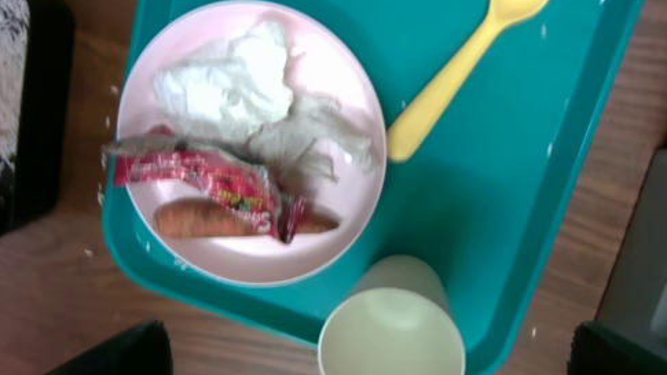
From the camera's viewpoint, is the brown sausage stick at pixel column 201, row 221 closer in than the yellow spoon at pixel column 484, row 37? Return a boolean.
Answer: false
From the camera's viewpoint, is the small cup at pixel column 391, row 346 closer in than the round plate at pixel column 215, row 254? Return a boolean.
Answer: true
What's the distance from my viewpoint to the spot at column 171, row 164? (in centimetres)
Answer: approximately 28.9 centimetres
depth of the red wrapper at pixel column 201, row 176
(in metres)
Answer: approximately 0.282 metres
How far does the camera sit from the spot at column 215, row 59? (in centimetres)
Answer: approximately 28.3 centimetres
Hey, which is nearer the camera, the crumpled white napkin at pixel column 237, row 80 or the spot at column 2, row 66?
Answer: the crumpled white napkin at pixel column 237, row 80
